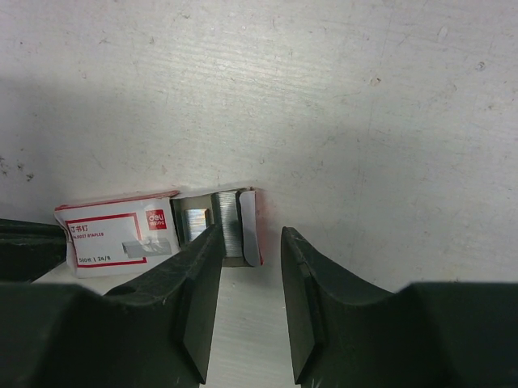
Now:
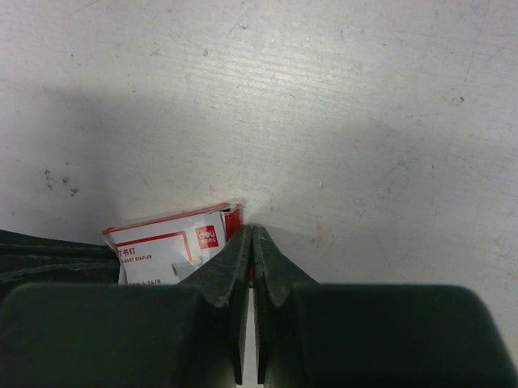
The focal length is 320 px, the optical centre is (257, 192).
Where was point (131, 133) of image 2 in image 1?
[84, 118]
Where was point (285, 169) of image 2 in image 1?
[229, 147]
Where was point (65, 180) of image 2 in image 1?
[20, 166]
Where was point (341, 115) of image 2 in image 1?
[277, 96]
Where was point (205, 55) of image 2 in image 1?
[151, 43]
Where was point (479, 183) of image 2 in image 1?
[397, 153]
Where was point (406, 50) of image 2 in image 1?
[330, 37]
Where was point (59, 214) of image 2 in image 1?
[16, 200]
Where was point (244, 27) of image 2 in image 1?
[186, 17]
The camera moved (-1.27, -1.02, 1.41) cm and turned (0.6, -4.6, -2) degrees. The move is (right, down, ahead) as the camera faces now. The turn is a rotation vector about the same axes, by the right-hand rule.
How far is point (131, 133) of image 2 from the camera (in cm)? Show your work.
Same point in image 1: (84, 118)
Lens distortion: small
Corrected for the turn = (84, 118) rotated by (-0.6, 4.6, 2) degrees = (119, 119)
Disparity in y = 119 − 133 = -14 px
Pixels from centre = 119 − 192 = -73 px
Depth = (focal length × move down − pixels from centre × move ahead) / disparity = (320 × (-1.02) − (-73) × 1.41) / (-14) = (-326.4 − (-102.93)) / (-14) = -223.47 / (-14) = 16.0 cm
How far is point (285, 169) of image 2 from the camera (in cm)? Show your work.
Same point in image 1: (229, 147)
Lens distortion: small
Corrected for the turn = (229, 147) rotated by (-0.6, 4.6, 2) degrees = (256, 150)
Disparity in x = 256 − 285 = -29 px
Pixels from centre = 256 − 257 = -1 px
Depth = (focal length × move right − pixels from centre × move ahead) / disparity = (320 × (-1.27) − (-1) × 1.41) / (-29) = (-406.4 − (-1.41)) / (-29) = -404.99 / (-29) = 14.0 cm
